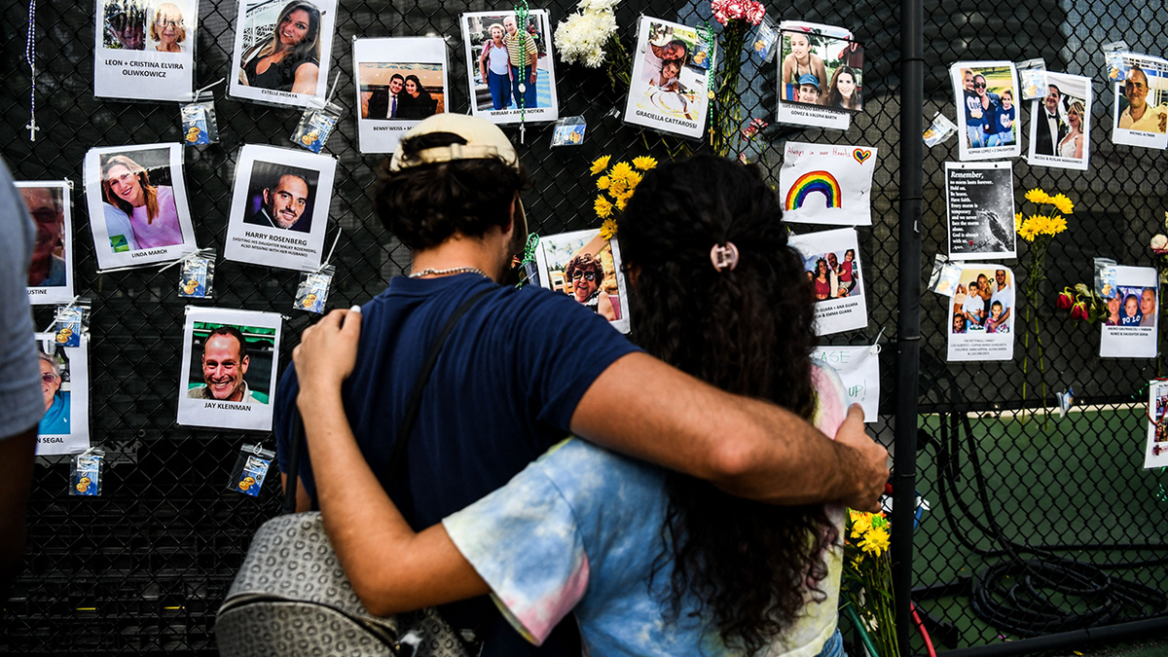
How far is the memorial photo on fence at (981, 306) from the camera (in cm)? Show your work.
Opposite edges: (981, 263), (981, 360)
True size ≈ 35.1 cm
Apparent size = 360 − 263 = 97 px
Focal length ≈ 660 px
Depth = focal length × true size / apparent size = 660 × 35.1 / 97 = 238.8 cm
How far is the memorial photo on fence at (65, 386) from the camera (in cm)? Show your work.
Opposite edges: (53, 332), (53, 455)
True size ≈ 36.1 cm
Apparent size = 455 − 332 = 123 px
Depth = focal length × true size / apparent size = 660 × 36.1 / 123 = 193.7 cm
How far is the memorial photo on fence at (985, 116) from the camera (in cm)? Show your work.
Opposite edges: (982, 60), (992, 157)
True size ≈ 35.0 cm
Apparent size = √((992 − 982)² + (157 − 60)²) = 98 px
Depth = focal length × true size / apparent size = 660 × 35.0 / 98 = 235.7 cm
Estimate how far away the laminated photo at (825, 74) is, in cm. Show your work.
Opposite edges: (818, 23), (818, 127)
True size ≈ 35.1 cm
Apparent size = 127 − 23 = 104 px
Depth = focal length × true size / apparent size = 660 × 35.1 / 104 = 222.8 cm
